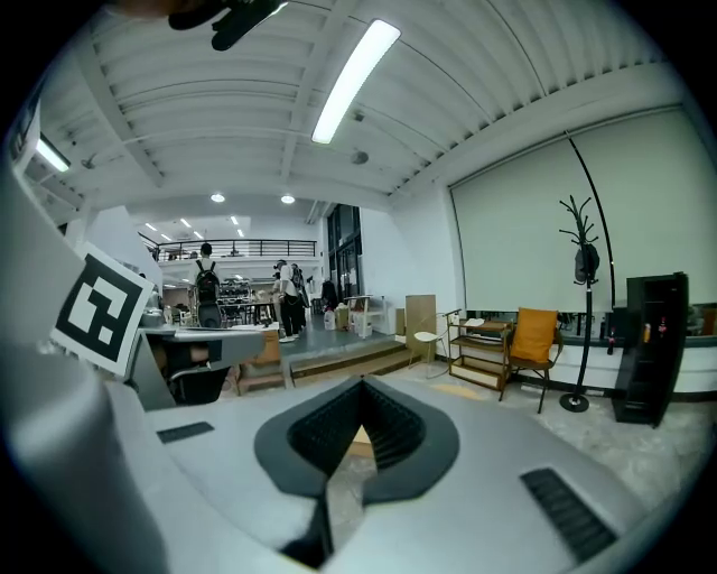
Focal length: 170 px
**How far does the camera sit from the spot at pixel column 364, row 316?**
Depth: 291.8 cm.

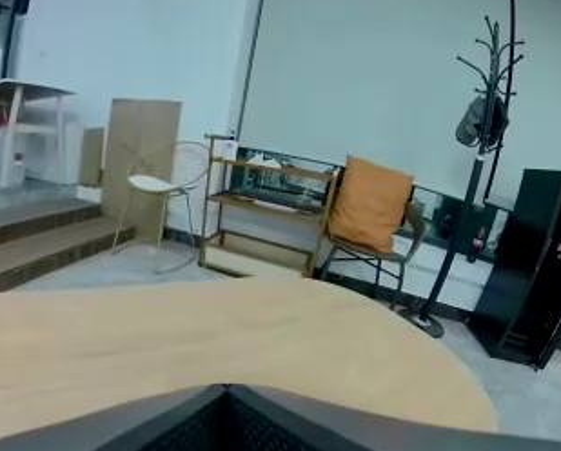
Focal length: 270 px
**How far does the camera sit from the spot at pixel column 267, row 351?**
Depth: 35.3 cm.

